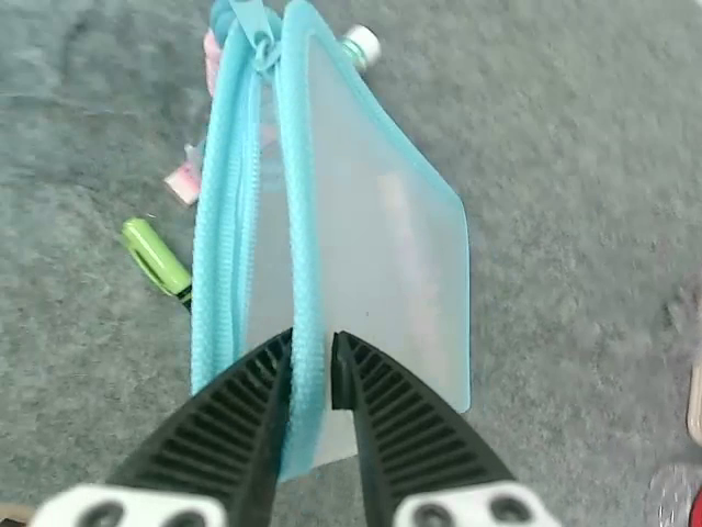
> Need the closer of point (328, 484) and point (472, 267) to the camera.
Point (328, 484)
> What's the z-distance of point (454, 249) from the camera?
29.2 centimetres
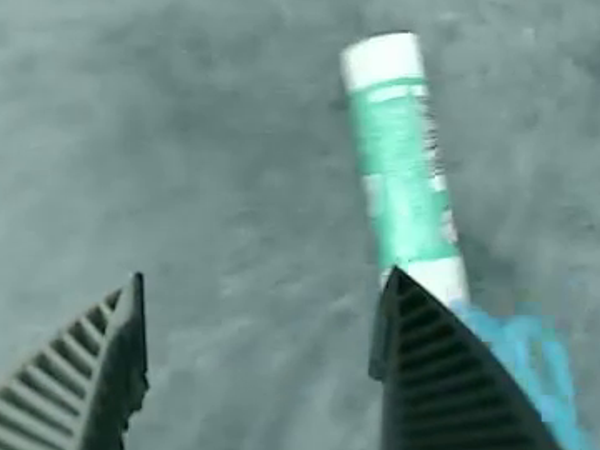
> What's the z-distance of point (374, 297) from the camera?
20.0 centimetres
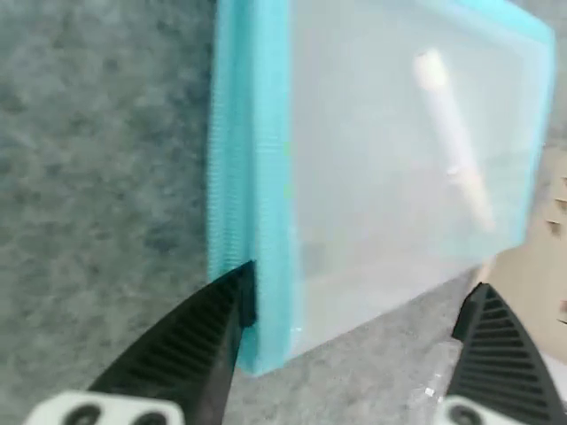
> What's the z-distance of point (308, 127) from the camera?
13.1 centimetres
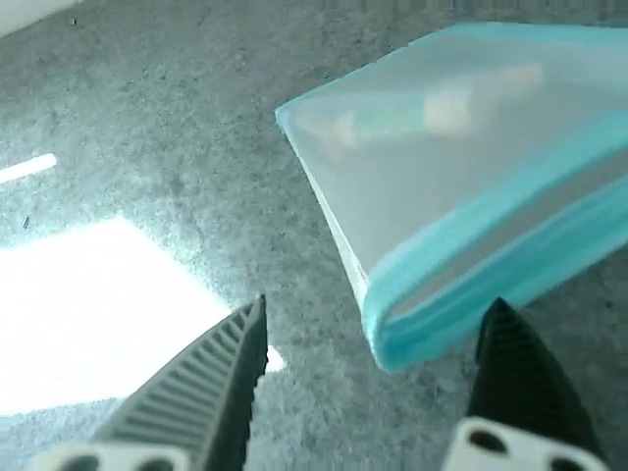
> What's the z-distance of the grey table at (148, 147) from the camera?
32.3 centimetres
